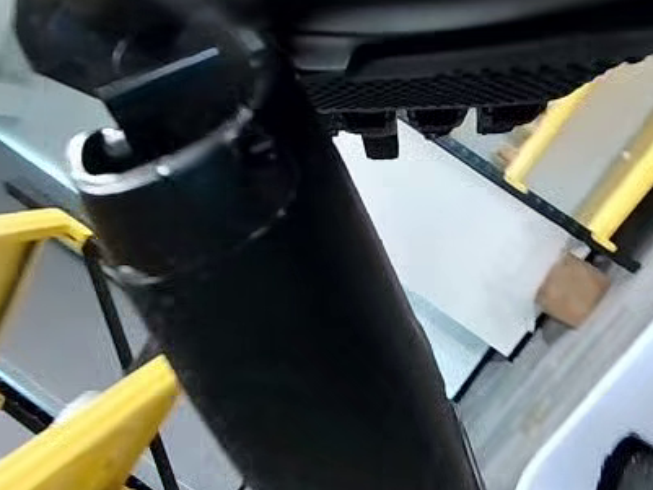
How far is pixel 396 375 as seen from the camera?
0.072m

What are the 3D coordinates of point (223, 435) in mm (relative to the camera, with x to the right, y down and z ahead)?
(-14, 27, 73)

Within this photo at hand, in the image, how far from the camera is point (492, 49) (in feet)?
0.209

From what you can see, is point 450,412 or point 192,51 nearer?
point 192,51

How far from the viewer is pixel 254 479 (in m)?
0.074

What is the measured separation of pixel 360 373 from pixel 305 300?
1.4 cm

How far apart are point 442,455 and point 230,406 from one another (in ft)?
0.119

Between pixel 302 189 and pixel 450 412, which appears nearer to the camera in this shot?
pixel 302 189

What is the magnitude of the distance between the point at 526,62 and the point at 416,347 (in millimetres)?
46

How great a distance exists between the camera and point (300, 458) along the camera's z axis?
0.072m

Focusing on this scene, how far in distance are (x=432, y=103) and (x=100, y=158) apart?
48 mm

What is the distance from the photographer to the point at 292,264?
0.200 ft

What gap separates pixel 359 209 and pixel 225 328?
2.4 cm

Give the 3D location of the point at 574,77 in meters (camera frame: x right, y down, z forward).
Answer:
(0.037, -0.025, 0.069)

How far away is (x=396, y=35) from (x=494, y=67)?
16 millimetres

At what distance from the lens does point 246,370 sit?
0.066 metres

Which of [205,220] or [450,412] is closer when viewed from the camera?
[205,220]

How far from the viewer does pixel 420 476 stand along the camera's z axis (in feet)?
0.258

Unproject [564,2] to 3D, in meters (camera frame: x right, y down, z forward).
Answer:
(0.030, -0.030, 0.057)

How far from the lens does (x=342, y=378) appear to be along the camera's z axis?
6.8cm

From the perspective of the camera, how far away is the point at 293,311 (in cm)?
6.3
